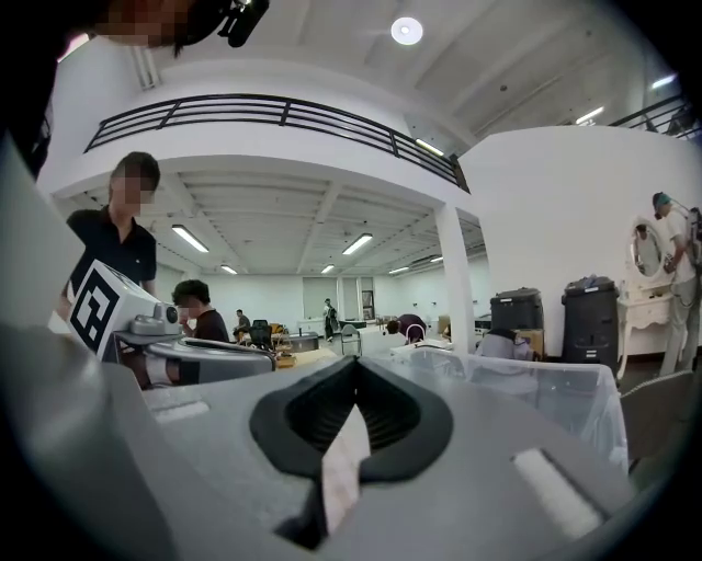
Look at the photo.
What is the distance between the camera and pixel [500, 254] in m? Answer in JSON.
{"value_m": 2.06}
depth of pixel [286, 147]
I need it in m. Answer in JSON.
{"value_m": 1.22}
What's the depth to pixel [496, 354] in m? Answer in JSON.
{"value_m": 1.04}
